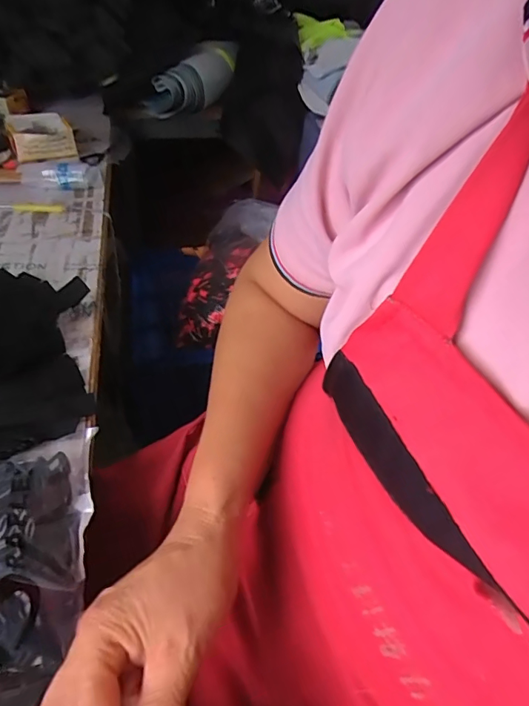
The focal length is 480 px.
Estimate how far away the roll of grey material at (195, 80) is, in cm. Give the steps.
Opposite edges: (143, 112), (236, 44)
Physical size ≈ 26.5 cm
Size in the image = √((236 - 143)² + (112 - 44)²) = 115 px
Depth = focal length · physical size / size in the image = 480 · 26.5 / 115 = 110.6 cm
